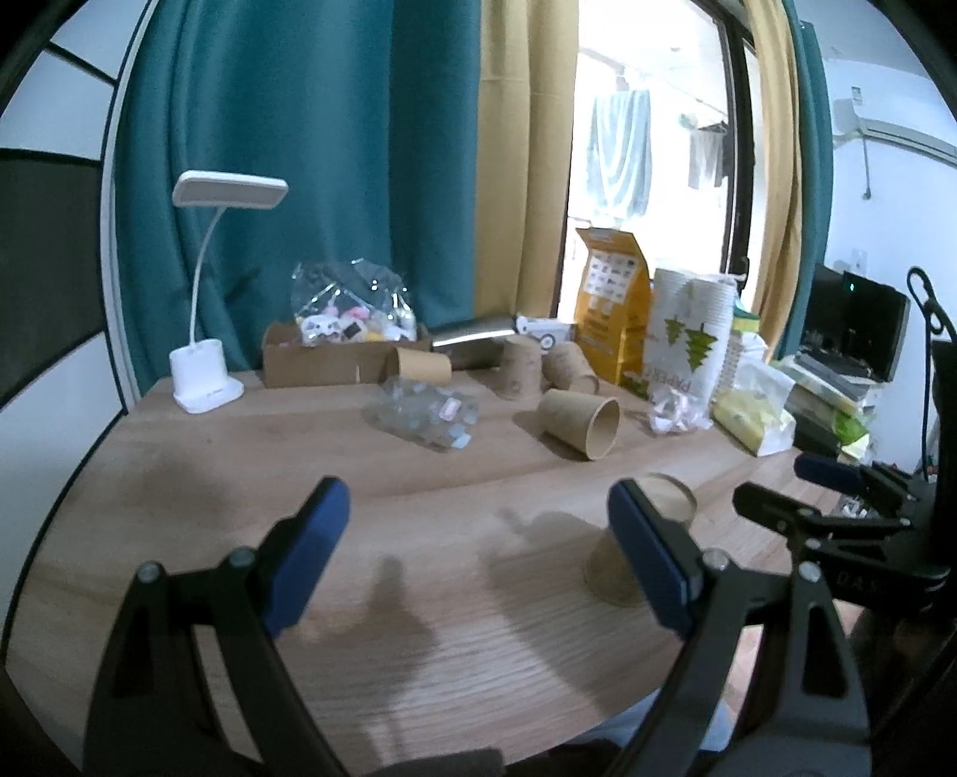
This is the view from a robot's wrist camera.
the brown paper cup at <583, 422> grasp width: 0.059m.
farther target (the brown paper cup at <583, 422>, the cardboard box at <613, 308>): The cardboard box.
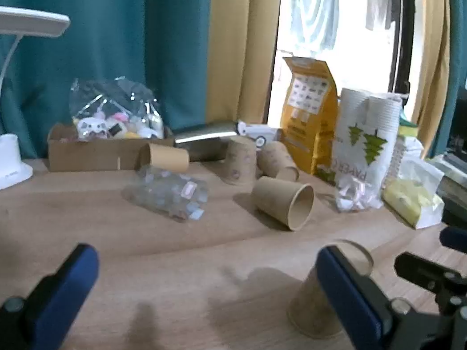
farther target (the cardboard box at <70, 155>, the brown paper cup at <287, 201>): The cardboard box.
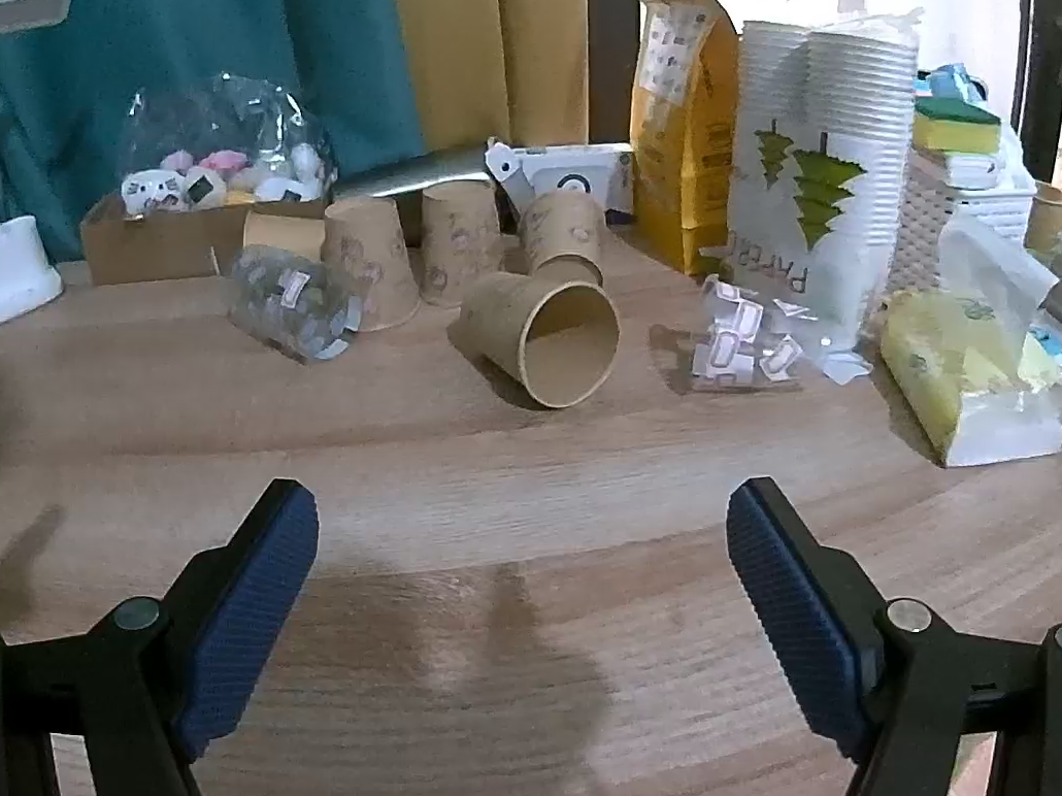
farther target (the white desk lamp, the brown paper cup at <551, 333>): The white desk lamp.
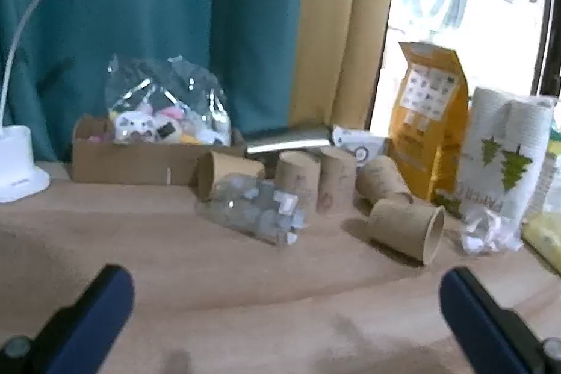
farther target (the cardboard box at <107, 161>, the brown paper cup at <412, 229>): The cardboard box.
